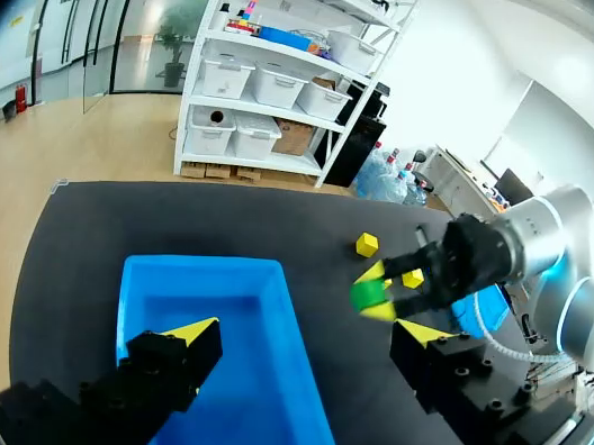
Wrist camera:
Estimate the distance from the camera to the point at (449,185). I need it in centimeters. Tell me briefly.
Roughly 296.8 cm.
What depth does the camera see the point at (441,214) at? I need it in centimeters. Tell me briefly.
About 78.1 cm from the camera.
Is the point at (295,161) at a shallower depth than the point at (231,329)? Return a boolean.
false
Compute the depth of the point at (170,78) in camera coordinates. I need it in centimeters. Tell me briefly.
About 220.2 cm from the camera.
Can you measure the point at (145,290) to the point at (449,185)? I need it in centimeters. Tell me briefly.
Roughly 371.7 cm.
In this picture, how far from the camera is the point at (145,290)? I need it in centimeters. Tell me briefly.
Approximately 22.5 cm.
What's the range from the camera to the point at (324,359)? I need it in centimeters. Tell me briefly.
The point at (324,359) sits about 26.3 cm away.
